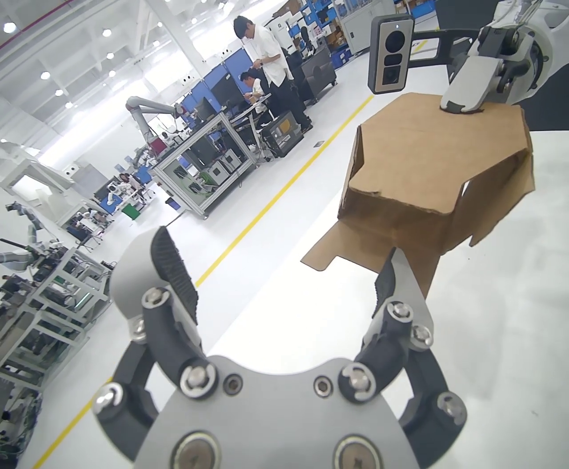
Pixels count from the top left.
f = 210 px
pixel (x=102, y=75) z distance from camera	5.62 meters
pixel (x=147, y=180) z distance from camera	6.44 meters
pixel (x=75, y=23) z distance from camera	4.21 meters
pixel (x=308, y=164) z distance from camera	2.38 meters
